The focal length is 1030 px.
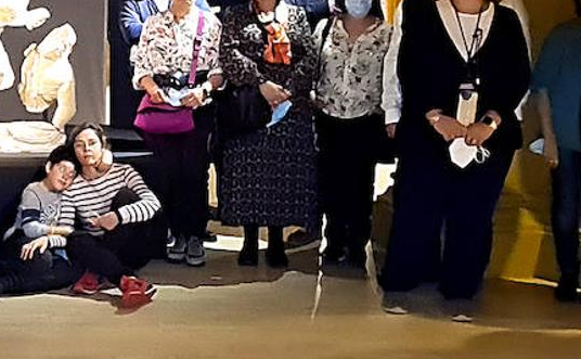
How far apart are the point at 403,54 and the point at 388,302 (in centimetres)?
96

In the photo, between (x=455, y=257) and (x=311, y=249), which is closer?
(x=455, y=257)

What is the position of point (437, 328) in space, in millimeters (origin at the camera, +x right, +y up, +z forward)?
(520, -528, 3817)

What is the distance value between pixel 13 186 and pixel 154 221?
2.46 feet

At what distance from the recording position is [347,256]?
181 inches

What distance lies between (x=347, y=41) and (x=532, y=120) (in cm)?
86

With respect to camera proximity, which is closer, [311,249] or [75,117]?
[311,249]

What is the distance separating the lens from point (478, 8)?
12.4 ft

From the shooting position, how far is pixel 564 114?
3.97 metres

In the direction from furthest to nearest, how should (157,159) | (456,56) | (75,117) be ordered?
(75,117), (157,159), (456,56)

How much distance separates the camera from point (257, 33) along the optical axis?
13.7 feet

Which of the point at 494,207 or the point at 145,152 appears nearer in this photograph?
the point at 494,207

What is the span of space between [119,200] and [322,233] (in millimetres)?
1287

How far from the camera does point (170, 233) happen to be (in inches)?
188

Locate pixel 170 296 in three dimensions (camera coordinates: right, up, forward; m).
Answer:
(-0.48, -0.46, 4.10)

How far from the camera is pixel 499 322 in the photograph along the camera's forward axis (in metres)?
3.91

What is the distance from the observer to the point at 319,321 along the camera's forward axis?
3.86m

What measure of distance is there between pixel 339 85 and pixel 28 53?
1.99 metres

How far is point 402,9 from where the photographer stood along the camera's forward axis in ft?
12.6

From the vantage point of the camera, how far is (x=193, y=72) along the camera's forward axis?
431 centimetres

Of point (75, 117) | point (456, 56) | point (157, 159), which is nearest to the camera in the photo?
point (456, 56)

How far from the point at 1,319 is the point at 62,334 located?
0.29m

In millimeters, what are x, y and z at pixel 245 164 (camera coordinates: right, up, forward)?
(-190, 64, 4321)
